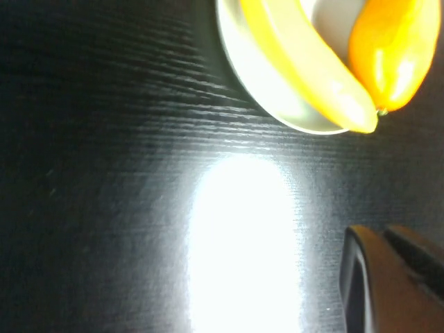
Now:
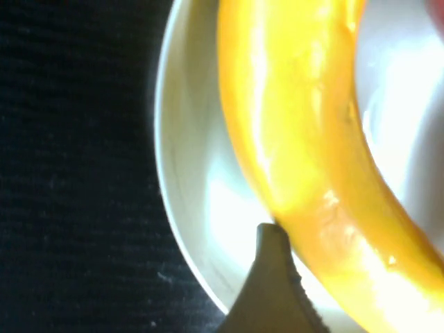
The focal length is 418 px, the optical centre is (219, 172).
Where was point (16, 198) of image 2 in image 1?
[146, 32]
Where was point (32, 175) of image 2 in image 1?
[154, 20]
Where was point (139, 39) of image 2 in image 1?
out of view
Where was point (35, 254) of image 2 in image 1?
[154, 63]
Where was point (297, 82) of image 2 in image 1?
out of view
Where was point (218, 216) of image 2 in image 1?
[236, 47]
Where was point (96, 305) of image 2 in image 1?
[181, 96]
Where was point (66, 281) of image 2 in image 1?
[167, 80]
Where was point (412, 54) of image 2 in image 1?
out of view
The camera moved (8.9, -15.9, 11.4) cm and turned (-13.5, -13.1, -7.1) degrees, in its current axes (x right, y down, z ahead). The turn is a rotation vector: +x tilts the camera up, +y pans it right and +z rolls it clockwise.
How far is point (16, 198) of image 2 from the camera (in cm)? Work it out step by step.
Same point in image 1: (146, 32)
Lens distortion: small
With the camera's turn undone = (146, 32) rotated by (13.5, 13.1, 7.1) degrees = (266, -90)
Shift in y = -90 − 198 = -288 px
Pixels from centre = -90 − 172 = -262 px
Depth = (focal length × move down − pixels from centre × move ahead) ÷ shift = (418 × (-15.9) − (-262) × 11.4) ÷ (-288) = (-6646.2 − (-2986.8)) ÷ (-288) = -3659.4 ÷ (-288) = 12.7 cm
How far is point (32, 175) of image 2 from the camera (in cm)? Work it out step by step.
Same point in image 1: (154, 20)
Lens distortion: small
With the camera's turn undone = (154, 20) rotated by (13.5, 13.1, 7.1) degrees = (277, -105)
Shift in y = -105 − 175 = -280 px
Pixels from centre = -105 − 172 = -277 px
Depth = (focal length × move down − pixels from centre × move ahead) ÷ shift = (418 × (-15.9) − (-277) × 11.4) ÷ (-280) = (-6646.2 − (-3157.8)) ÷ (-280) = -3488.4 ÷ (-280) = 12.5 cm
